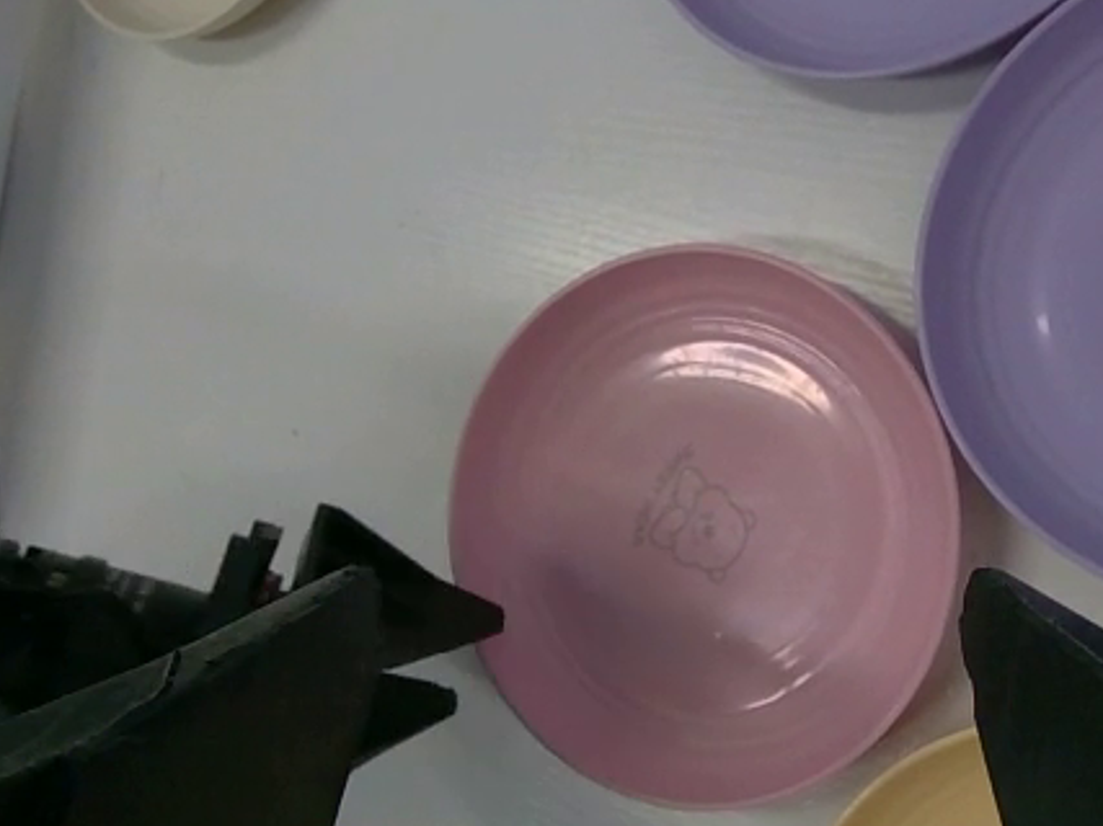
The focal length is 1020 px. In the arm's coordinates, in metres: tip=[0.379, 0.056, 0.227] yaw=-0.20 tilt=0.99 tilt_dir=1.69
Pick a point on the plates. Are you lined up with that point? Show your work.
Plates: pixel (675, 597)
Where the gripper would land if lowered straight down: (956, 542)
Gap right in the picture ≈ -0.107 m
Gap up in the picture ≈ -0.024 m
Picture right, in the arm's axes = (cos(yaw), sin(yaw)) = (cos(-0.20), sin(-0.20)) = (0.980, -0.199)
Picture up, in the arm's axes = (-sin(yaw), cos(yaw)) = (0.199, 0.980)
Move = gap right × picture right + gap up × picture up = -0.107 × (0.980, -0.199) + (-0.024) × (0.199, 0.980) = (-0.110, -0.002) m
Target = tip + move = (0.379, 0.056) + (-0.110, -0.002) = (0.269, 0.054) m
Distance to move = √((-0.110)² + (-0.002)²) = 0.110 m
Lined up (within 0.02 m)? 0.110 ≥ 0.02, so no
